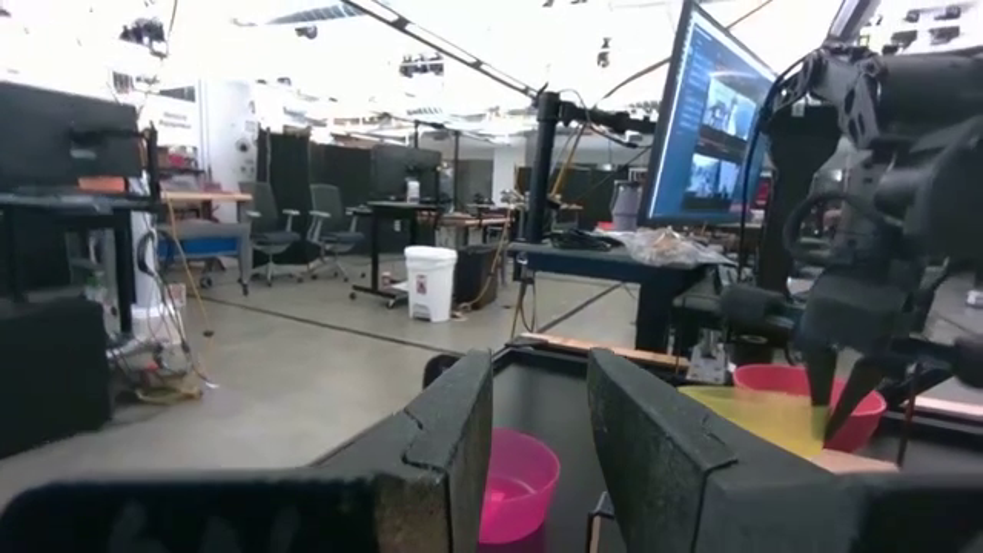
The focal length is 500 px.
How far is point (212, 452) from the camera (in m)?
2.067
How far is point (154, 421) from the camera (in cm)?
230.1
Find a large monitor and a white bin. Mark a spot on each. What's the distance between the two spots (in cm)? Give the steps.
Large monitor: at (718, 79), depth ≈ 102.8 cm
White bin: at (432, 261), depth ≈ 403.7 cm
Offset in the image plane ≈ 101.1 cm
Depth offset = 403.7 − 102.8 = 300.9 cm
Straight-line distance = √(offset in the image plane² + depth offset²) = √(101.1² + 300.9²) = 317.4 cm
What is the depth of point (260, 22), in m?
5.154
